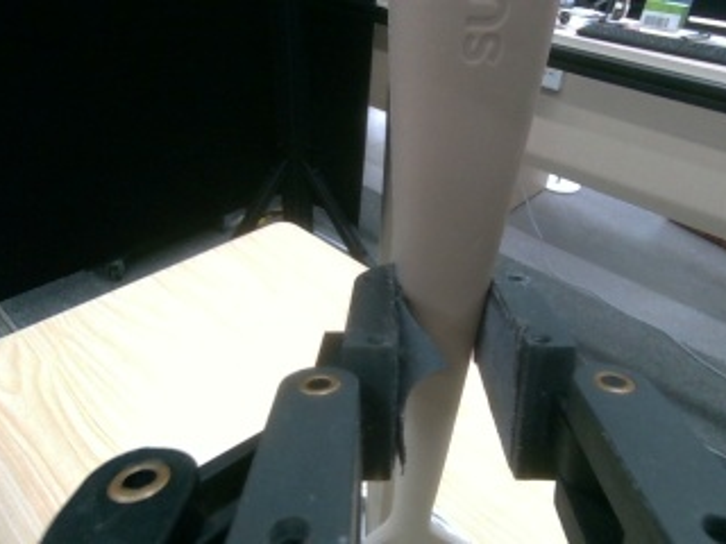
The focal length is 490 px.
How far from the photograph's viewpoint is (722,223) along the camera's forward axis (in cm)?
136.2

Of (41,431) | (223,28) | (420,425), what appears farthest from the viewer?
(223,28)

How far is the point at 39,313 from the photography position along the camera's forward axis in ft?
4.699

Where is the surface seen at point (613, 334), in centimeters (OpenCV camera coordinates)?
(79.8, 19.8, 151.4)

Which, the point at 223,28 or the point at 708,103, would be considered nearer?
the point at 708,103

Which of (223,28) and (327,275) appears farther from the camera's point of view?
(223,28)

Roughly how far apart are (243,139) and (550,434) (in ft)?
4.576

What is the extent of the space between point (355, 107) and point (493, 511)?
4.263 ft

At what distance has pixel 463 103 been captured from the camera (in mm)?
70

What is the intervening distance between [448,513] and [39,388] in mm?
362

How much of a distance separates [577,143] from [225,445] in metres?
1.540

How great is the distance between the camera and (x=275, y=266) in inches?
23.72

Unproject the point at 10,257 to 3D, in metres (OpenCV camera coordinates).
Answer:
(-0.796, -0.033, 1.158)

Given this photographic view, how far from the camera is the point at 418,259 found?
0.286ft

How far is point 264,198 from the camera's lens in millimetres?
1458

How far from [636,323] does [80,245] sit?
1.634 m

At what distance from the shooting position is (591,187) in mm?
1609

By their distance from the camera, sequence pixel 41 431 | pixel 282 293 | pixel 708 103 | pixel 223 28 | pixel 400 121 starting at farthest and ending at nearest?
1. pixel 223 28
2. pixel 708 103
3. pixel 282 293
4. pixel 41 431
5. pixel 400 121

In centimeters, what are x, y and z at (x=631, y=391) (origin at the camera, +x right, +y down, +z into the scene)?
(3.8, 1.7, 6.8)

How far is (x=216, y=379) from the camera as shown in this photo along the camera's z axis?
45.9 cm

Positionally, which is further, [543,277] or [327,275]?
[543,277]

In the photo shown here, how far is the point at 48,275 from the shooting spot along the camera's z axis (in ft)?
4.121

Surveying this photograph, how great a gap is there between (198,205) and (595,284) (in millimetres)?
1350
